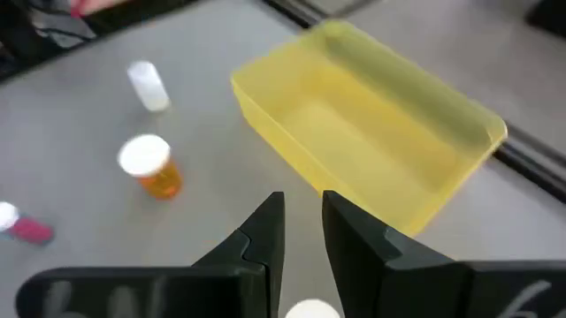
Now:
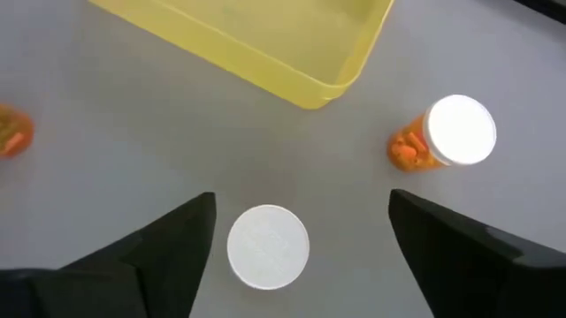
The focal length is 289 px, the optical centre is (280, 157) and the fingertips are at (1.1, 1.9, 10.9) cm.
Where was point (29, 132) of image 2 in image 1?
[178, 188]
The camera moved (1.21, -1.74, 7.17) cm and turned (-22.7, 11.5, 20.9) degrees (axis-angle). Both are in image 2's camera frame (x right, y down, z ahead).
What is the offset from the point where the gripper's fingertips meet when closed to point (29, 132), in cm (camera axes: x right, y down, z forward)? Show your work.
Same point in image 1: (178, 188)
Lens distortion: small
Without the rotation = (178, 188) rotated by (22.7, -11.5, -20.9) degrees = (104, 121)
Parallax in x = 104 - 29 = 75 px
Pixels from centre = 104 - 280 = -176 px
Depth = (focal length * move right - pixels from centre * move ahead) / parallax = (289 * 1.21 - (-176) * 7.17) / 75 = (349.69 - (-1261.92)) / 75 = 1611.61 / 75 = 21.5 cm
Right of the camera: about -19.0 cm
Down from the camera: about -1.9 cm
Offset = (right, down, depth) - fingertips = (-19.0, -1.9, 21.5) - (1.1, 1.9, 10.9) = (-20.1, -3.8, 10.6) cm
Would closing now pinch that exact spot? no
